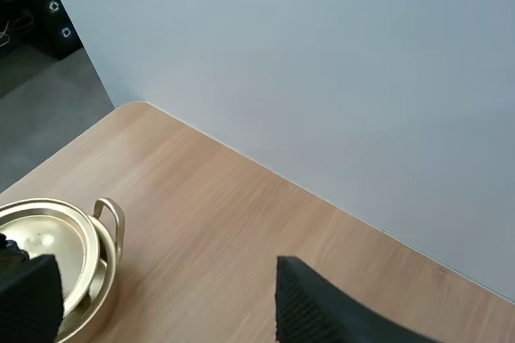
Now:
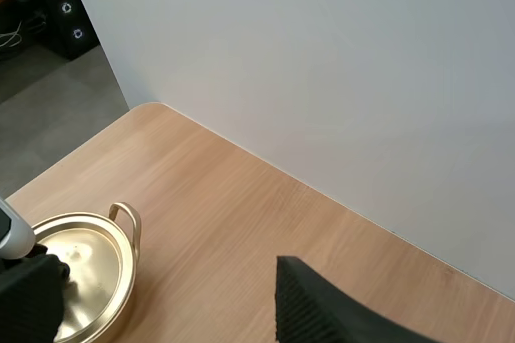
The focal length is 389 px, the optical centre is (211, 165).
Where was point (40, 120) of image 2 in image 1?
[30, 121]
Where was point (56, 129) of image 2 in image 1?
[46, 130]
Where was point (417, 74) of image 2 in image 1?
[403, 66]
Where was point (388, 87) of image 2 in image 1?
[373, 80]
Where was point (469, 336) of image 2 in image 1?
[463, 337]
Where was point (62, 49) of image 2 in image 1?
[50, 48]
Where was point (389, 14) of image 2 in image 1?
[372, 3]
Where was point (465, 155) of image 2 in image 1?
[455, 150]
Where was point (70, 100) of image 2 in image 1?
[60, 100]
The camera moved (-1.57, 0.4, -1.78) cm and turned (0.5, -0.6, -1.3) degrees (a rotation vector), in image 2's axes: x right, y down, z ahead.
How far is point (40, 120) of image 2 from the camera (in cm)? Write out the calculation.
Same point in image 1: (30, 121)
Lens distortion: small
With the camera's turn undone = (30, 121) rotated by (-0.5, 0.6, 1.3) degrees = (36, 121)
Shift in x = 36 − 40 = -4 px, too small to triangulate
Estimated depth ≈ 205.4 cm
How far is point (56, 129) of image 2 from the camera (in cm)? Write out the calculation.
Same point in image 1: (46, 130)
Lens distortion: small
With the camera's turn undone = (46, 130) rotated by (-0.5, 0.6, 1.3) degrees = (52, 130)
Shift in x = 52 − 56 = -4 px, too small to triangulate
Estimated depth ≈ 198.0 cm
